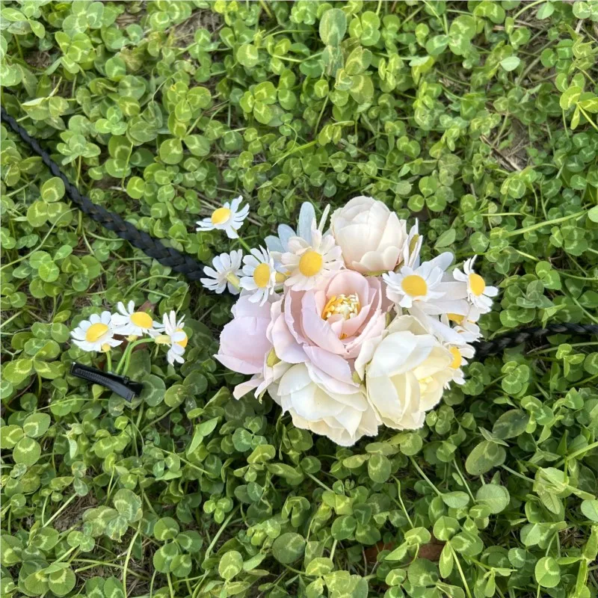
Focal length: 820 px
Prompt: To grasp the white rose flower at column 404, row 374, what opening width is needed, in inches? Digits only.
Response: 1.8

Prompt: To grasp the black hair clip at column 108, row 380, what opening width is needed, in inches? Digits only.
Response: 0.3

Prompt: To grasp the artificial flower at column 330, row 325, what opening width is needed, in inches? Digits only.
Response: 2.4

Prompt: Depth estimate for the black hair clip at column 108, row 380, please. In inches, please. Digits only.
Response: 18.1

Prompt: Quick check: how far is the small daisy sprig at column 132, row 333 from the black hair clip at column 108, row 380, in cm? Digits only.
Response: 3.8

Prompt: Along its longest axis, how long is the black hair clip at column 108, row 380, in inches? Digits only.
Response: 1.6

